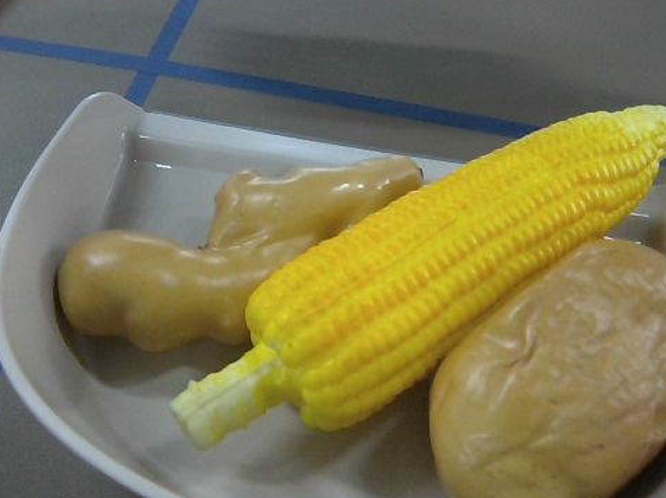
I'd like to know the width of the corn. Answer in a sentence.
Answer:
The physical width of the corn comes out to 4.3 cm.
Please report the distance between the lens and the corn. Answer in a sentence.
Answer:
The corn appears at a camera distance of 18.5 cm.
